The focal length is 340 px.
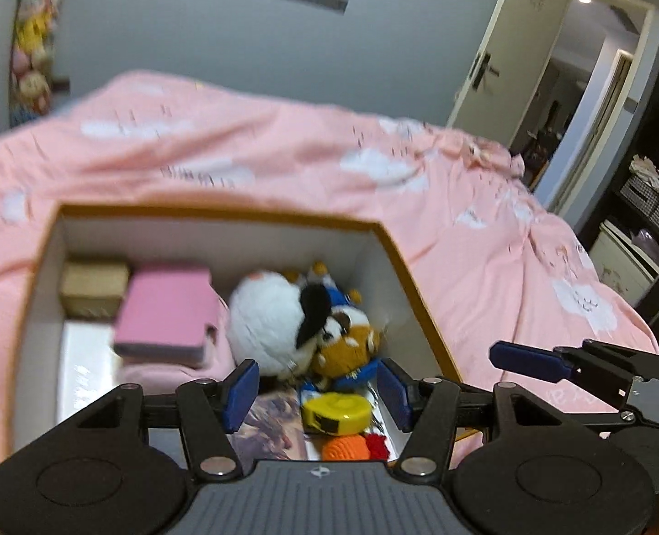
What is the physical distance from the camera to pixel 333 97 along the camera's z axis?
73.68 inches

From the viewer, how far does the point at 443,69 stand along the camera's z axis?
181.9cm

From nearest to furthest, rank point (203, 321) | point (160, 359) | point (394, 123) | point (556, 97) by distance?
point (160, 359), point (203, 321), point (394, 123), point (556, 97)

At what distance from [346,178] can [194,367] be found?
443 millimetres

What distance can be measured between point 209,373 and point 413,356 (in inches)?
6.64

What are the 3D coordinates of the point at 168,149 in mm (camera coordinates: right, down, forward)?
(-254, -192, 478)

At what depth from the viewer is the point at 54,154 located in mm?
373

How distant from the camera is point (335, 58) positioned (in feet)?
5.644

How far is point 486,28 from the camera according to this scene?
5.361 feet

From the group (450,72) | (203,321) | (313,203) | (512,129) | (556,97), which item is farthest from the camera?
(556,97)

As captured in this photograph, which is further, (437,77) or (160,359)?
(437,77)

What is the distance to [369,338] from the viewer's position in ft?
0.987

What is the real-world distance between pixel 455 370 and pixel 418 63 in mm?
2112

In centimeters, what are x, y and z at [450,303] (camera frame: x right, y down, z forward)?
(13.1, 3.7, 35.0)

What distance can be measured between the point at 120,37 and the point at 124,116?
1.301 meters

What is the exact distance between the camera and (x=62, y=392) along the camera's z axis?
0.613ft

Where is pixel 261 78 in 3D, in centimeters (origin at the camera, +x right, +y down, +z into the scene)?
(-37.6, -108.0, 170.2)

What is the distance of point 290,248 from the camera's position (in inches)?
12.75

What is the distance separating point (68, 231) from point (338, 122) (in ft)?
2.053

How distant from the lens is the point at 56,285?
0.206m

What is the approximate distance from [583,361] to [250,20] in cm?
199.7

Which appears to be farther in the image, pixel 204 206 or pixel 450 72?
pixel 450 72
